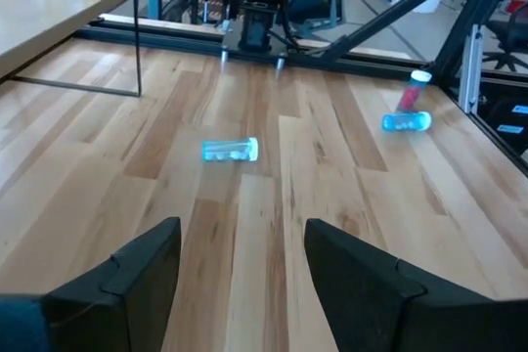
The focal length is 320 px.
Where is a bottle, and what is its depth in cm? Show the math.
Position in the image: (401, 121)
Edges: (382, 122), (431, 120)
Size in the image = sqrt((431 - 382)^2 + (122 - 120)^2) = 49 px
True size ≈ 7.0 cm
Depth = focal length * true size / size in the image = 320 * 7.0 / 49 = 45.7 cm
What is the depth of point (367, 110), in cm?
49.8
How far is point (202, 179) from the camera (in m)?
0.341
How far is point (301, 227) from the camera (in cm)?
30.2
